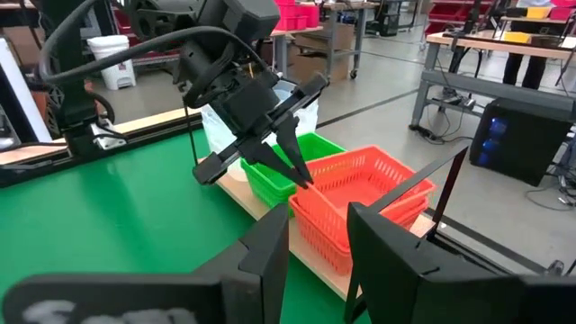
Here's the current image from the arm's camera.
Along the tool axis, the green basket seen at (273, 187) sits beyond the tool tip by 263 mm.
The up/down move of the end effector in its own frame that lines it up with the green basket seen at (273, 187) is 114 mm down.
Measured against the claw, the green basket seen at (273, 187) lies left.
